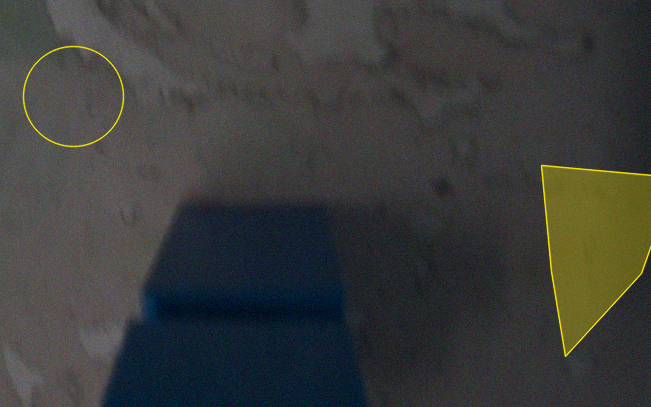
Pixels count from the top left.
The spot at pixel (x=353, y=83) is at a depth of 5 inches.
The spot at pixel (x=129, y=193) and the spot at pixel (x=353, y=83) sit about 2 inches from each other.
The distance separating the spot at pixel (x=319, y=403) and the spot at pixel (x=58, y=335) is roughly 3 inches.
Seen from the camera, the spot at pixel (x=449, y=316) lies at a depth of 5 inches.
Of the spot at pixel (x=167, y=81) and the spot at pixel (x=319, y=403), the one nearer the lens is the spot at pixel (x=319, y=403).
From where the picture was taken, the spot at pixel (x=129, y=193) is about 5 inches away.
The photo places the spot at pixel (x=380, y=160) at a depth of 5 inches.
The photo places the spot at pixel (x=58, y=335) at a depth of 5 inches.
